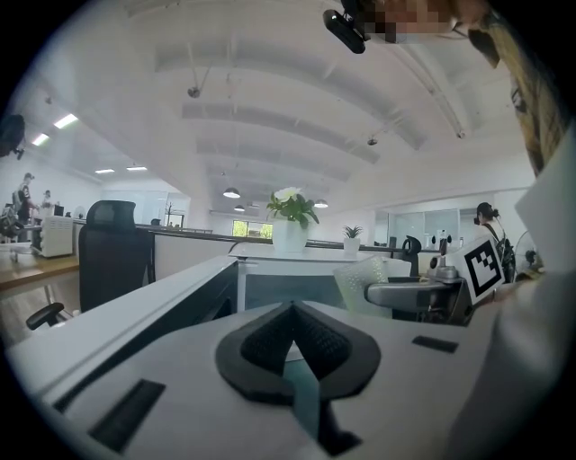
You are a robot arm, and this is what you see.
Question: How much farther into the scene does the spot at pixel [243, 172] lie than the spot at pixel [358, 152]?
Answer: 1.17 m

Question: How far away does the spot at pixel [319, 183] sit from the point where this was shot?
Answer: 4.99 m

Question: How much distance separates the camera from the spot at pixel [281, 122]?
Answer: 2.69 m

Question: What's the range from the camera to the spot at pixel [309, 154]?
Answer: 3.65 m

